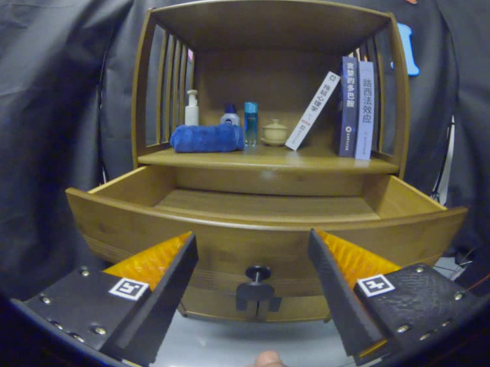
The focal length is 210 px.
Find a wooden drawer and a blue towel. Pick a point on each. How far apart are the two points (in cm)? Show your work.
Wooden drawer: at (251, 227), depth ≈ 18.5 cm
Blue towel: at (195, 139), depth ≈ 45.3 cm
Difference across the image ≈ 16.9 cm
Depth difference = 45.3 - 18.5 = 26.8 cm
Distance = sqrt(difference across the image^2 + depth difference^2) = sqrt(16.9^2 + 26.8^2) = 31.7 cm
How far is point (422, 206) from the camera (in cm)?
24.4
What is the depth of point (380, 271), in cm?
7.8
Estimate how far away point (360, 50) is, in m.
0.504
